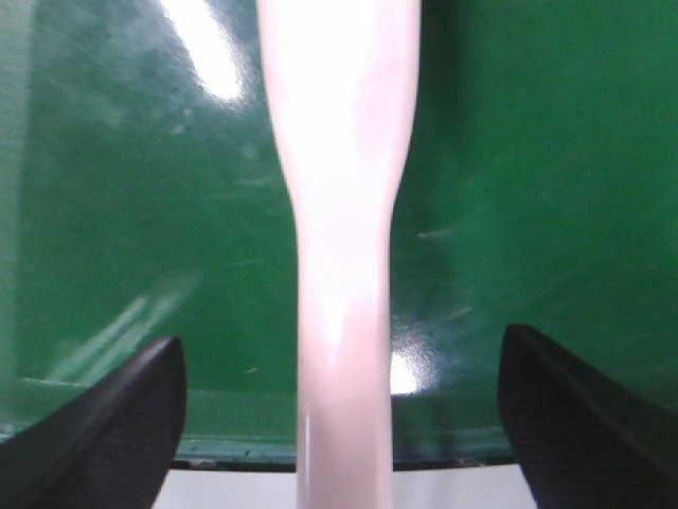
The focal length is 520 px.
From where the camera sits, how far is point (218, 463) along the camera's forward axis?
20.6cm

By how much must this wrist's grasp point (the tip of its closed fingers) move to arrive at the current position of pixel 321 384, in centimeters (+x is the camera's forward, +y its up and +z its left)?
(1.4, -0.8, 0.5)

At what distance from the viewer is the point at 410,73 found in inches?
5.07

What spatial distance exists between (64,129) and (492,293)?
0.556 ft

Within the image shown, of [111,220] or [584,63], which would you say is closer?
[584,63]

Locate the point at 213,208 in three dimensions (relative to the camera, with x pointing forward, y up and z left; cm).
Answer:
(19.6, 1.0, 4.8)

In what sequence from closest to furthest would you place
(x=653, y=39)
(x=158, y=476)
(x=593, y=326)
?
(x=158, y=476) < (x=653, y=39) < (x=593, y=326)

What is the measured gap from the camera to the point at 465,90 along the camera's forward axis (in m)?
0.180

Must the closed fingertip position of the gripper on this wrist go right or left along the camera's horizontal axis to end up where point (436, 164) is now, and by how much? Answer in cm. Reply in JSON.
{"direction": "right", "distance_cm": 3.4}

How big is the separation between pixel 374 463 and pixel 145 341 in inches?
4.42

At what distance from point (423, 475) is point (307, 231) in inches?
4.67

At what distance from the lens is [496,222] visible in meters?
0.190

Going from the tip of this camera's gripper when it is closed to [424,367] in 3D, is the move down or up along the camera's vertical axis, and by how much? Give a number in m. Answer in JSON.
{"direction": "down", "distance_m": 0.022}

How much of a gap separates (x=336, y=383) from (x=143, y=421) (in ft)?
0.191

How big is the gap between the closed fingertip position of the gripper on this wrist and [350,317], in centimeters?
1.7

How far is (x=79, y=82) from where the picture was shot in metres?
0.188

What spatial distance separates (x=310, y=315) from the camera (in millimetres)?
136

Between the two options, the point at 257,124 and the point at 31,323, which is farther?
the point at 31,323

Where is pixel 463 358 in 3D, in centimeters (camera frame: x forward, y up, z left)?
(20.3, -4.8, -4.7)

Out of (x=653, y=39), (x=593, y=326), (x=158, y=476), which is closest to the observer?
(x=158, y=476)

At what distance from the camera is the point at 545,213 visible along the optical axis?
189 millimetres

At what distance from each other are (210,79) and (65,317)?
0.110 m

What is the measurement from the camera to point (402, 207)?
190 mm

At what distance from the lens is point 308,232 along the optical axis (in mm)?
135

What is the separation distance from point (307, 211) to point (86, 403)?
68mm

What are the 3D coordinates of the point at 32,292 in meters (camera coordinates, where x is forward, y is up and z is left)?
(0.207, -0.022, 0.121)
